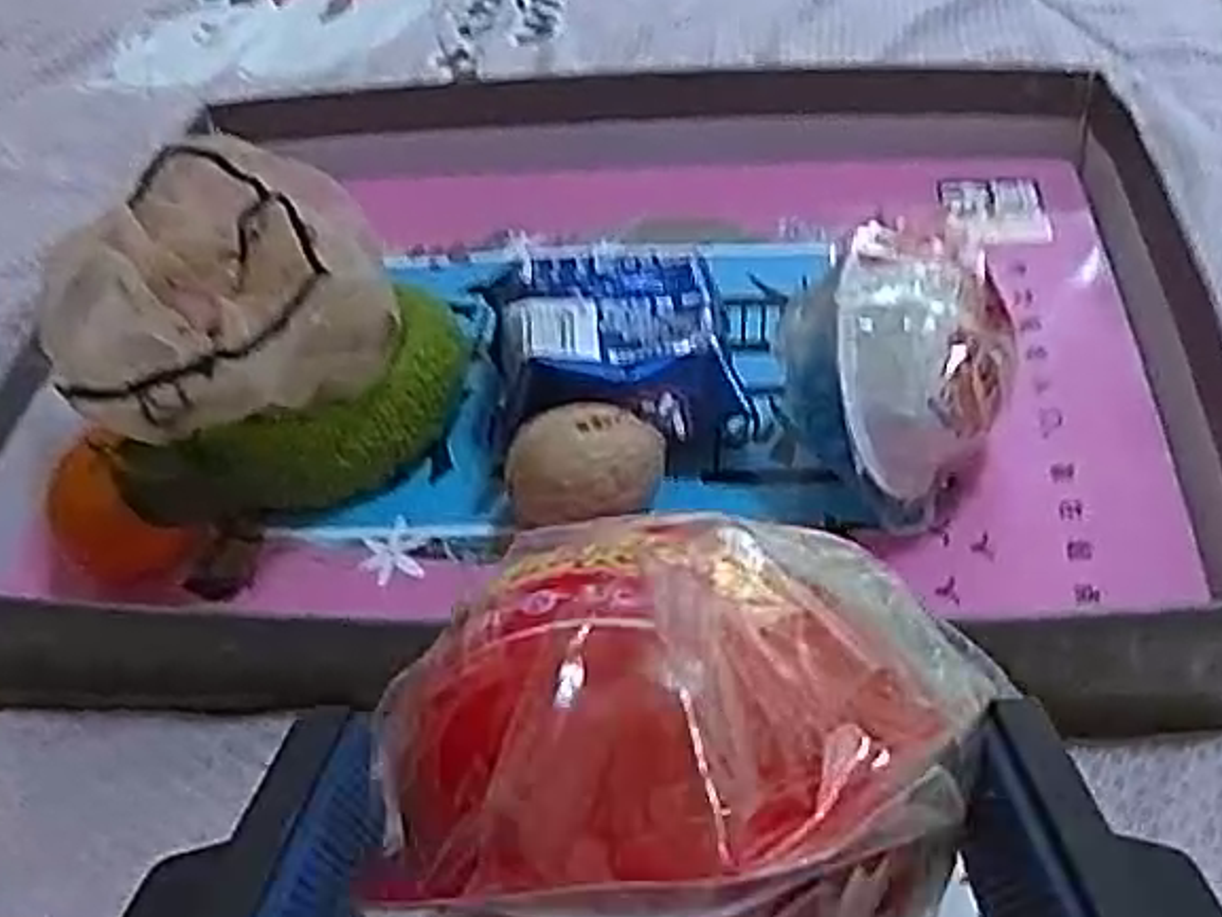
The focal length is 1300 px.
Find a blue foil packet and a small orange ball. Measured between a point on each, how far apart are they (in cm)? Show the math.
Blue foil packet: pixel (600, 325), depth ≈ 30.7 cm
Small orange ball: pixel (106, 536), depth ≈ 27.5 cm
Gap in the image plane ≈ 12.1 cm
Depth gap = 30.7 − 27.5 = 3.2 cm
Total distance = √(gap in the image plane² + depth gap²) = √(12.1² + 3.2²) = 12.5 cm
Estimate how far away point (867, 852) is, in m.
0.10
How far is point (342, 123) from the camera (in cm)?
42.2
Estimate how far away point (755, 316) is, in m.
0.35
